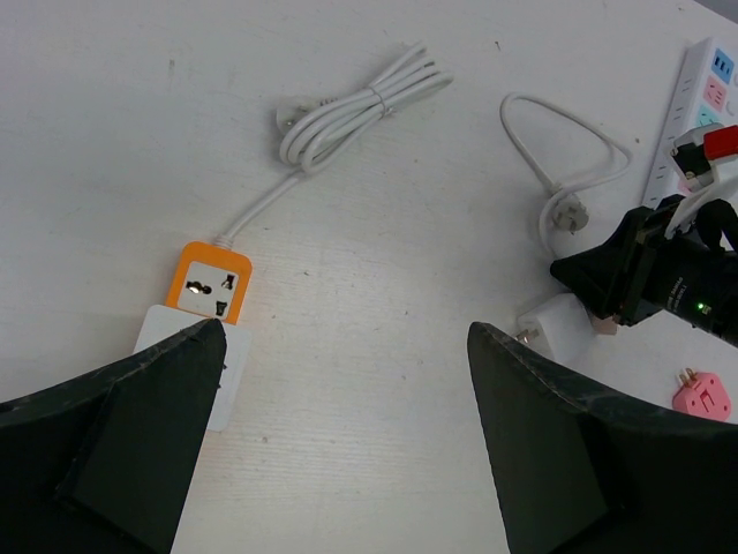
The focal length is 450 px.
the point at column 230, row 143 camera range: 35.4 centimetres
the point at column 609, row 102 z-depth: 50.6 centimetres
the point at column 707, row 176 distance from viewpoint: 31.1 centimetres
the point at column 593, row 69 distance to camera: 50.1 centimetres
depth reading for the point at column 39, row 234: 30.4 centimetres
lens-to-point at column 413, row 278 distance: 40.1 centimetres
